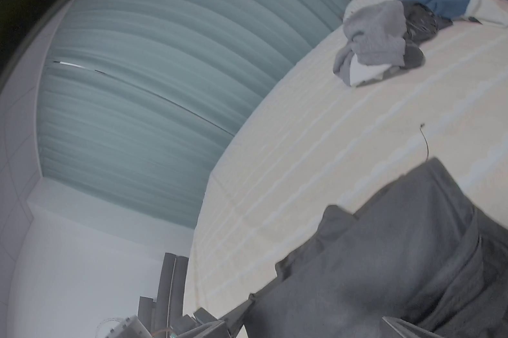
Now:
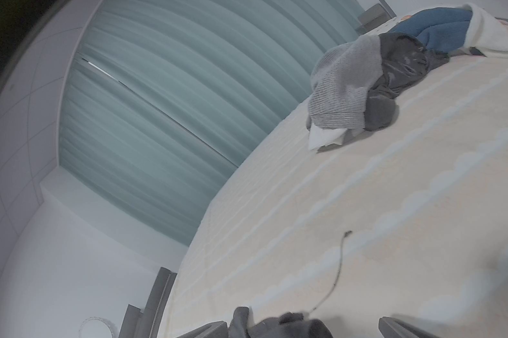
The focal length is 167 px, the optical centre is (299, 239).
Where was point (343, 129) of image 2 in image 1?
[388, 65]
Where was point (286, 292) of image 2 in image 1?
[382, 174]
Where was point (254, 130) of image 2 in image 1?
[250, 98]
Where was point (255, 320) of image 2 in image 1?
[352, 210]
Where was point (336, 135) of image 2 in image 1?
[380, 70]
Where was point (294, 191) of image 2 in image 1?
[347, 115]
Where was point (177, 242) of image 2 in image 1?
[179, 226]
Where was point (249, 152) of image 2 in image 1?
[246, 119]
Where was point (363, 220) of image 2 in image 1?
[430, 117]
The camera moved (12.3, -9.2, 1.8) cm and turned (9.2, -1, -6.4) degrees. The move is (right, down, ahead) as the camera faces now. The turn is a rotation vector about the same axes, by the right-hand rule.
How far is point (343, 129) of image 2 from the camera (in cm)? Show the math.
Match in image 1: (388, 65)
Lens distortion: too large to triangulate
Depth by eye ≈ 19.9 cm
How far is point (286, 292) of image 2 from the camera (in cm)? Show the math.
Match in image 1: (382, 174)
Lens distortion: too large to triangulate
Depth by eye ≈ 17.0 cm
